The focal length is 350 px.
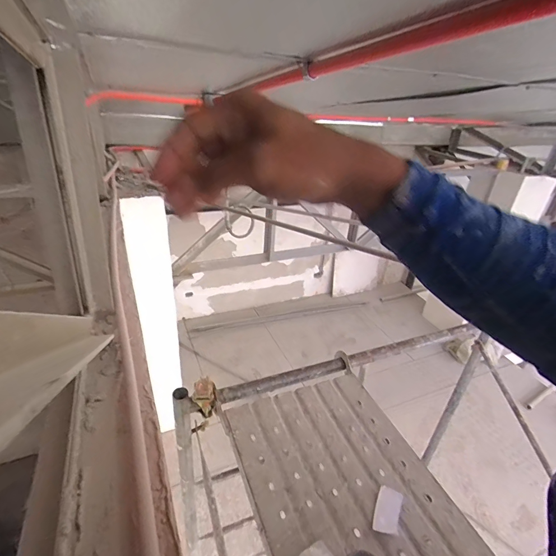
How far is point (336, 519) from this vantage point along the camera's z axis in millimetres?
703

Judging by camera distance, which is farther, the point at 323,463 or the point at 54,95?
the point at 323,463

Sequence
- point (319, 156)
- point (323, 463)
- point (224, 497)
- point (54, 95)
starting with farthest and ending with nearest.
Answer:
point (224, 497)
point (323, 463)
point (54, 95)
point (319, 156)

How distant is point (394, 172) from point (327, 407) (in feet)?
2.73

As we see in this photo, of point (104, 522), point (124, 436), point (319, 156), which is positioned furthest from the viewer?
point (124, 436)

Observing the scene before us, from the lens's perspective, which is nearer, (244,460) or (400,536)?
(400,536)

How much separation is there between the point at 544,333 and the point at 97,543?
51.2 cm

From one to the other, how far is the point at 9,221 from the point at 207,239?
1.09 metres

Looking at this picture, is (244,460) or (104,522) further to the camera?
(244,460)

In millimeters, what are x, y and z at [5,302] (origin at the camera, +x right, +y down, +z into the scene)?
(-1223, 112, 1558)

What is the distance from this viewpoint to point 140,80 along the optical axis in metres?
1.16

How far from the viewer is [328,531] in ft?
2.24

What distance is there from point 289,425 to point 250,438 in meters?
0.11

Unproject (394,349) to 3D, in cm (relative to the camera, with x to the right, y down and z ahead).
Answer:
(39.4, 24.2, 117.4)

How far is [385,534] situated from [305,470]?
195 mm

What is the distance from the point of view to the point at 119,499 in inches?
18.19

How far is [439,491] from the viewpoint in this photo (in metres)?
0.76

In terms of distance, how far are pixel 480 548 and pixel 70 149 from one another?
3.642ft

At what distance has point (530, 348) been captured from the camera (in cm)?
27.4

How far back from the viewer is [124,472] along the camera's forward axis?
0.50 meters

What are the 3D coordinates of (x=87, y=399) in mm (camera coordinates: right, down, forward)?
(-334, 212, 606)

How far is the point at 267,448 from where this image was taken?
82.3cm

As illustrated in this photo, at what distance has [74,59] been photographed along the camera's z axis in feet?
2.00
